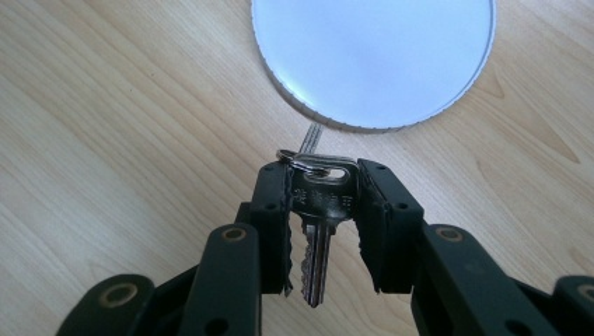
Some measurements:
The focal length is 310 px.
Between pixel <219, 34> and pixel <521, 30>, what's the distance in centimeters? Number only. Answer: 22.2
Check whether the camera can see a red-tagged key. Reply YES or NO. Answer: NO
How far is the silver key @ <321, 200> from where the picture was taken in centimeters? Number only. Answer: 9.0
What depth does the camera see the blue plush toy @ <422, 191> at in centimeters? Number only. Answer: can't see any blue plush toy
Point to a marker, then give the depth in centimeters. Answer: not found
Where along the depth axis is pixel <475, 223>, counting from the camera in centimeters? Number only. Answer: 21.4
